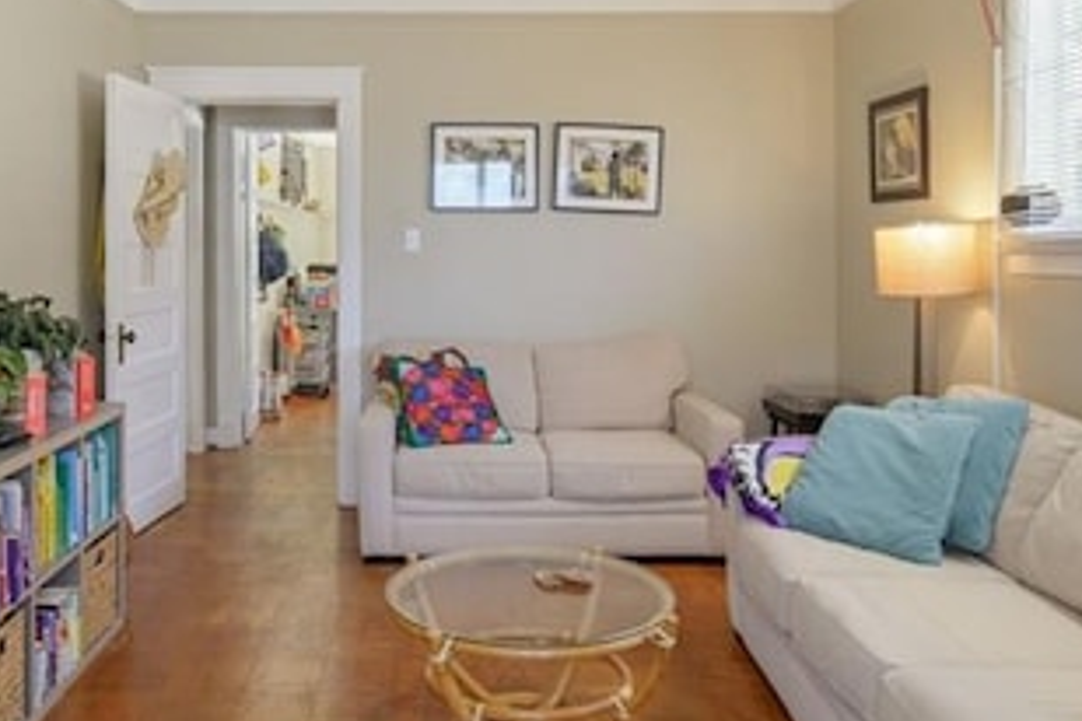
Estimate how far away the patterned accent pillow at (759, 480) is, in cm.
269.7
